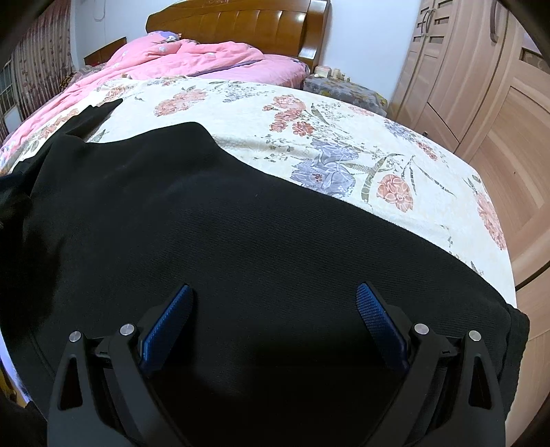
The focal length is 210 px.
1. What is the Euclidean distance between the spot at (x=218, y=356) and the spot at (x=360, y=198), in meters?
The distance is about 0.170 meters.
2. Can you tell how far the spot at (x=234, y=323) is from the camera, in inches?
4.0 inches.
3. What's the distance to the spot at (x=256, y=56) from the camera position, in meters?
Maybe 0.947 meters.
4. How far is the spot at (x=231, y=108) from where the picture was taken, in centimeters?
That's 27.1 centimeters.
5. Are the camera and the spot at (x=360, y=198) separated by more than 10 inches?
No
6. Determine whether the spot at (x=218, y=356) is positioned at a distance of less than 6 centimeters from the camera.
No
